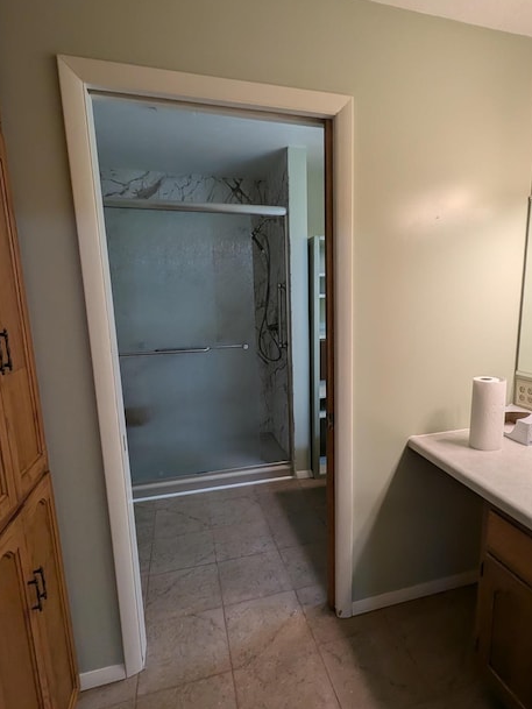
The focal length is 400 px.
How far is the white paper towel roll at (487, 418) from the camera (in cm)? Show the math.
Endpoints: (489, 376), (485, 451)
Actual size ~ 28.0 cm
Size in the image = sqrt((489 - 485)**2 + (451 - 376)**2) = 75 px
Distance = focal length * actual size / size in the image = 400 * 28.0 / 75 = 149.3 cm
